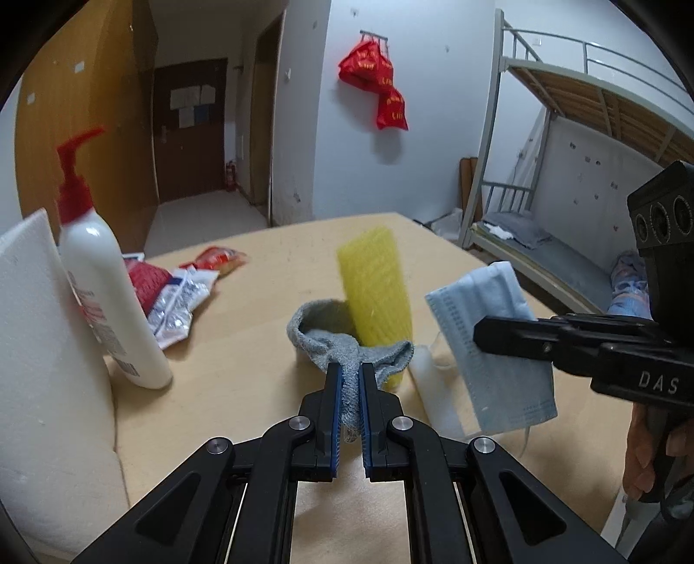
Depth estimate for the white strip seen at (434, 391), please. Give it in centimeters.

19.5 centimeters.

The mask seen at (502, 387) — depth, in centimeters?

12.0 centimeters.

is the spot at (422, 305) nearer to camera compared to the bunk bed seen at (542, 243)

Yes.

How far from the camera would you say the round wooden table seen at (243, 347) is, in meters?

0.225 meters.

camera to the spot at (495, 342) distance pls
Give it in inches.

4.6 inches.

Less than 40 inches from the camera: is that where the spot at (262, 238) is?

Yes.

